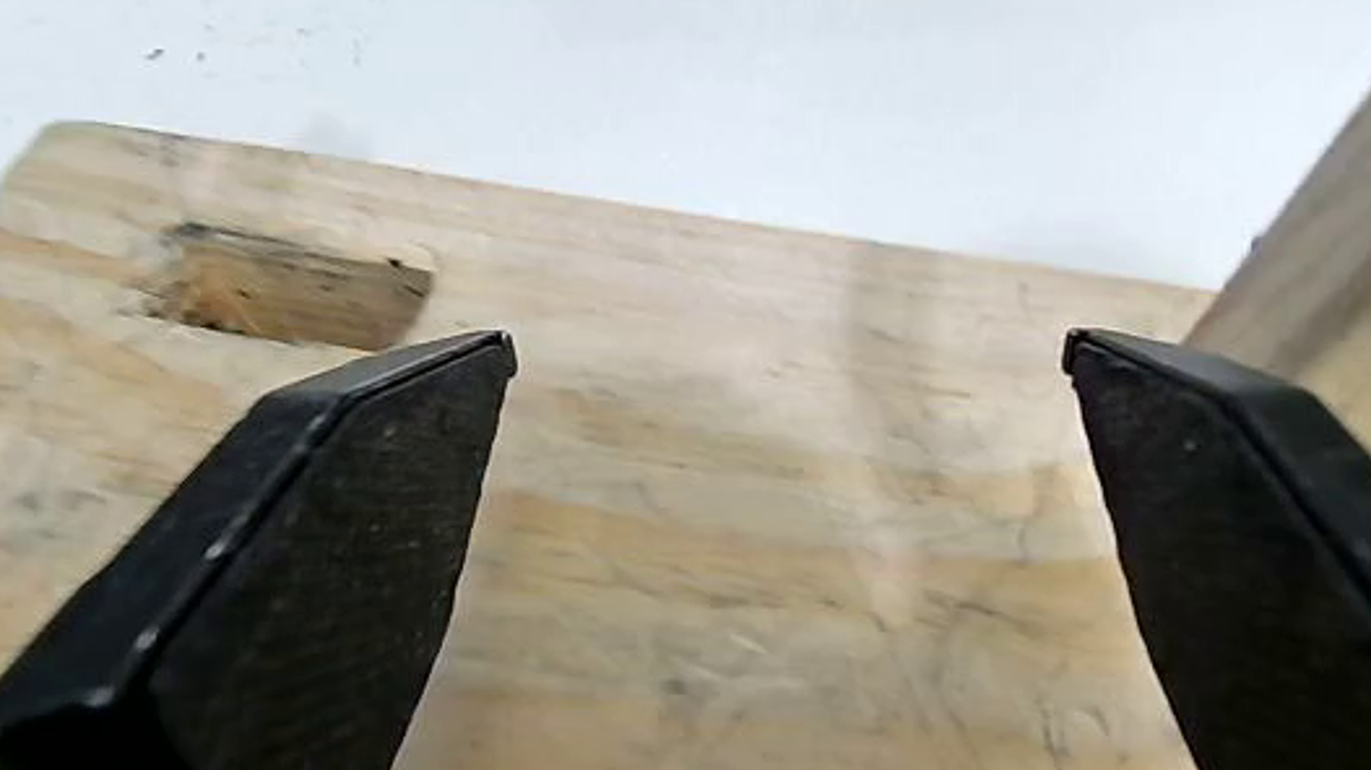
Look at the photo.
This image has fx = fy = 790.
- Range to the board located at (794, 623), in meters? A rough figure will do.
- 0.10 m
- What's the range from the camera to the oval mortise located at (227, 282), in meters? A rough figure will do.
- 0.13 m
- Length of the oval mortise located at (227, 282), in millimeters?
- 43 mm
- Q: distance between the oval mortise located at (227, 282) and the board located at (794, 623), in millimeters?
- 109 mm
